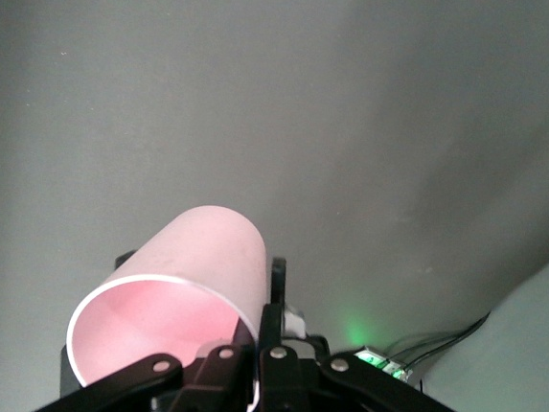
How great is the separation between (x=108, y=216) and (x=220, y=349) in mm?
601

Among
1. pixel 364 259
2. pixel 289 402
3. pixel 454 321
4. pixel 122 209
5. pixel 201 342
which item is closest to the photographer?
pixel 289 402

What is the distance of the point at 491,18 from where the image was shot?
0.502 metres

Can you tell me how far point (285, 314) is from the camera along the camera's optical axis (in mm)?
162

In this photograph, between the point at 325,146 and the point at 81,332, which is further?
the point at 325,146

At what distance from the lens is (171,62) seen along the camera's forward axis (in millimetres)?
523

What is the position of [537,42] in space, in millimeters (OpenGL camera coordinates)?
(378, 236, -522)

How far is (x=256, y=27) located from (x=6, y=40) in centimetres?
34.0

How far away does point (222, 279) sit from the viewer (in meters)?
0.144

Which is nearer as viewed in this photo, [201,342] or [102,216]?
[201,342]

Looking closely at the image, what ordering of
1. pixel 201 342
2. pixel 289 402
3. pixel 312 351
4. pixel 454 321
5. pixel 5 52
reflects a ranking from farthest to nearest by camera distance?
1. pixel 454 321
2. pixel 5 52
3. pixel 201 342
4. pixel 312 351
5. pixel 289 402

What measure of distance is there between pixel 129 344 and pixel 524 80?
2.086ft

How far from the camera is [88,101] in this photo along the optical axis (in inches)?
21.55

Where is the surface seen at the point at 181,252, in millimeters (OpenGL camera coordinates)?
(-37, -19, -150)

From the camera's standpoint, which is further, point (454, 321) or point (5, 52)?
point (454, 321)

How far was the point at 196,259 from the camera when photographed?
147 mm

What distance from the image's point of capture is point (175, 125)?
57.3 cm

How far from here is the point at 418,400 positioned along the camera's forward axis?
0.314ft

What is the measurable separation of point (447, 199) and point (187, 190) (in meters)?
0.461

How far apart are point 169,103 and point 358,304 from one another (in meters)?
0.557

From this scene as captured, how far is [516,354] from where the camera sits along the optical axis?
2.519 ft

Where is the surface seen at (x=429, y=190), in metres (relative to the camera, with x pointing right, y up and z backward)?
(0.273, 0.028, -0.648)

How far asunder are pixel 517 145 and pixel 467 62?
0.179m
